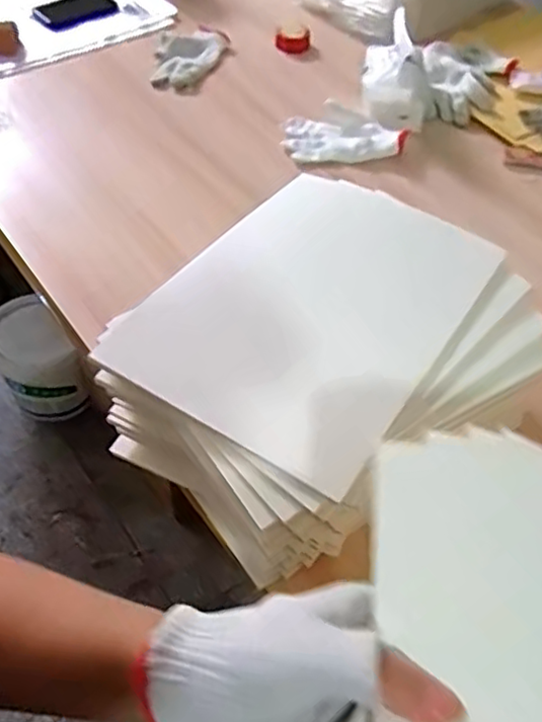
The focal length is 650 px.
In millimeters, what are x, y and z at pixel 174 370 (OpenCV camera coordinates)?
(-99, 12, 669)

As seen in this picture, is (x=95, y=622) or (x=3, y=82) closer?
(x=95, y=622)

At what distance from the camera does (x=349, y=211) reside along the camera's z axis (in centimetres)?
81.0

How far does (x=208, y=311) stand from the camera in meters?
0.73

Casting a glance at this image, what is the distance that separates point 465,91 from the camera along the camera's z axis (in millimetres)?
1341

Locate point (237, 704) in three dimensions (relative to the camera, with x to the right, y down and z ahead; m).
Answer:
(-0.014, 0.146, 0.260)

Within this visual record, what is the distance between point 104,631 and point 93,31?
143.1 cm

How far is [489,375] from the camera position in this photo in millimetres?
670

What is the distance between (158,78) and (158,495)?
3.350ft

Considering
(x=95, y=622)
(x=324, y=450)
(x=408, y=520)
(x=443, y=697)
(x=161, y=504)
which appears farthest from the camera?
(x=161, y=504)

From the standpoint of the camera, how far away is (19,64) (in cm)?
135.2

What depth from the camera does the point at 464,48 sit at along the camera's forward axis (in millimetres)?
1437

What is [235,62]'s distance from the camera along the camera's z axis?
1.42m

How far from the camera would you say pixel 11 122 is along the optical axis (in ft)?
4.07

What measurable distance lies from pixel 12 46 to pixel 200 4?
0.43m

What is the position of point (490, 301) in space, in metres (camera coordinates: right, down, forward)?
(0.241, -0.062, 0.726)

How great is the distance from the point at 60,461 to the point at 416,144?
1280 mm

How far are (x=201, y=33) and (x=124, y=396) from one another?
1.08 m

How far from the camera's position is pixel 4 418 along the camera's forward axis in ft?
6.29

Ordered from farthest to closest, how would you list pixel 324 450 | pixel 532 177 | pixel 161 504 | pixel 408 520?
pixel 161 504, pixel 532 177, pixel 324 450, pixel 408 520

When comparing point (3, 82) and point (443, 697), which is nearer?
point (443, 697)

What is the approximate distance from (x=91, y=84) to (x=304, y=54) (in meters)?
0.46

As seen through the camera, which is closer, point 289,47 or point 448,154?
point 448,154
